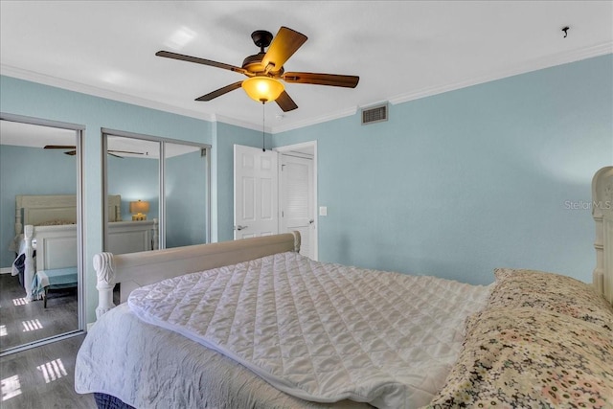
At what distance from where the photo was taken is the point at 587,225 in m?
2.28

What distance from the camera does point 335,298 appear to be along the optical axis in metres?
1.70

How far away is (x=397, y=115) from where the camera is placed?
331 centimetres

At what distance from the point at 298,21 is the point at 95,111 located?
7.80 ft

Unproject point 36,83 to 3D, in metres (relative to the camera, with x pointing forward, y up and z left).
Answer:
(2.66, 1.09, 2.44)

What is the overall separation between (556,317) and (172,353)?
1322 mm

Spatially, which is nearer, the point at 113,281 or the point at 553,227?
the point at 113,281

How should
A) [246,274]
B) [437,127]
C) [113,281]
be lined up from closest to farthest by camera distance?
[113,281] → [246,274] → [437,127]

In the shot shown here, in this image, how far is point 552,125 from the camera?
2412 millimetres

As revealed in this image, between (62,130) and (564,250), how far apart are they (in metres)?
4.59

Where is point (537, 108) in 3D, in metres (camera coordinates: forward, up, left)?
(2.48, 0.81, -1.95)

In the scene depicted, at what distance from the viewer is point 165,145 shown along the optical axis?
3572 mm

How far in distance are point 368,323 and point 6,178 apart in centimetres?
335

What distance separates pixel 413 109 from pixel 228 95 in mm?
2012

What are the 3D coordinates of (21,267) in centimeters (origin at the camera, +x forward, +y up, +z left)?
(276, -59, 267)

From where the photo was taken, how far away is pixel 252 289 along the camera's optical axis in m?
1.85

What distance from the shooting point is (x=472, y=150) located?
9.21 ft

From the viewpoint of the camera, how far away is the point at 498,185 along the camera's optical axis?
2.66 meters

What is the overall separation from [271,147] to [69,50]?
108 inches

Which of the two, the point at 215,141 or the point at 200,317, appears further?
the point at 215,141

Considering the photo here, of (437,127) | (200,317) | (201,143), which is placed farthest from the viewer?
(201,143)

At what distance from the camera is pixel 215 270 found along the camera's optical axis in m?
2.21

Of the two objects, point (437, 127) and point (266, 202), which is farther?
point (266, 202)
